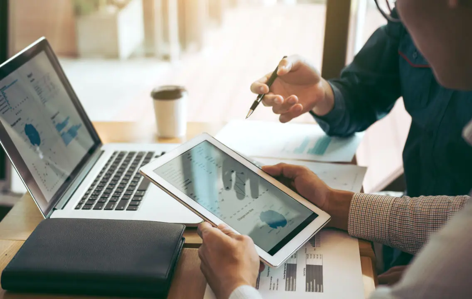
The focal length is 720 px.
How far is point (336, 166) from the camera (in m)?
1.174
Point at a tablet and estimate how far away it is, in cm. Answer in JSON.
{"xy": [237, 197], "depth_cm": 98.2}
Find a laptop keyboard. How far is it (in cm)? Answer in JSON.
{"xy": [119, 183], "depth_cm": 110.0}
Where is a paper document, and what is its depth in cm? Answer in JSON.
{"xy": [315, 270], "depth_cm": 92.3}
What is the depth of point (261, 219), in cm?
95.9
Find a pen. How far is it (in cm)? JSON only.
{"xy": [262, 94], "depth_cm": 116.1}
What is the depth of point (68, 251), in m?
0.903
